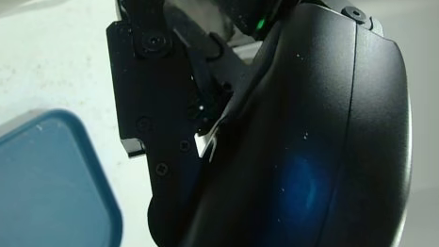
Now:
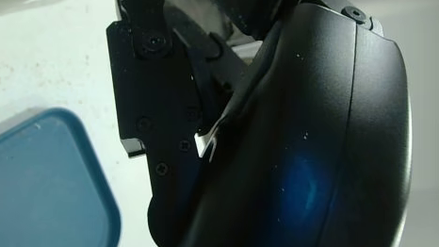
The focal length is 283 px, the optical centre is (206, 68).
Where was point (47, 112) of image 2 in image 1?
[48, 114]
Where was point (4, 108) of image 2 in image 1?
[5, 110]
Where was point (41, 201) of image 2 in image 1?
[43, 202]
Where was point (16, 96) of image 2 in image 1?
[18, 98]
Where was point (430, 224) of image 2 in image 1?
[433, 224]
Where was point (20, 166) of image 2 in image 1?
[22, 167]
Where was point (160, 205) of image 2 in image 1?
on the gripper
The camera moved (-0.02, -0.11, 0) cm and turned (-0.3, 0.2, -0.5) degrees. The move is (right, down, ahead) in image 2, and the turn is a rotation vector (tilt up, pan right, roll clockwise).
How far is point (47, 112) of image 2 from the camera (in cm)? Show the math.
Same point in image 1: (48, 114)
Lens distortion: small
Corrected for the turn = (48, 114) rotated by (0.3, -0.2, 0.5) degrees = (46, 111)
Parallax in x = 46 - 47 = -1 px, too small to triangulate
Depth ≈ 25.1 cm
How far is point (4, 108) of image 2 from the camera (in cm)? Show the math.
Same point in image 1: (5, 110)
Lens distortion: small
Corrected for the turn = (5, 110) rotated by (0.3, -0.2, 0.5) degrees = (3, 107)
Parallax in x = 3 - 4 = -1 px, too small to triangulate
Depth ≈ 21.8 cm
